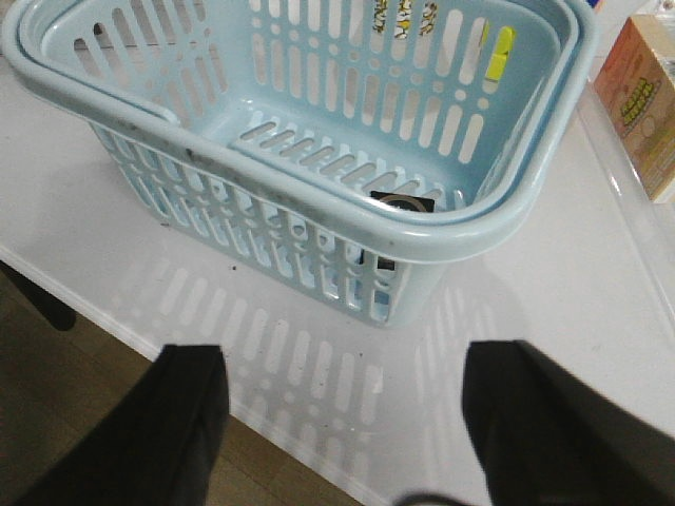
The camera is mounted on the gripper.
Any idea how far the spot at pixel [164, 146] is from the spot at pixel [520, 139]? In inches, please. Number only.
7.1
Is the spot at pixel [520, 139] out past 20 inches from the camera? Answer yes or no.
No.
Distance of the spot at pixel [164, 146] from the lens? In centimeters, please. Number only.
26.4
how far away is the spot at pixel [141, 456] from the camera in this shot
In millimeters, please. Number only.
76
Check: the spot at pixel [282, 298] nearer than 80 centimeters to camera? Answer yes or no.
Yes.
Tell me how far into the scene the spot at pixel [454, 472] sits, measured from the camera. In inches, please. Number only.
13.7
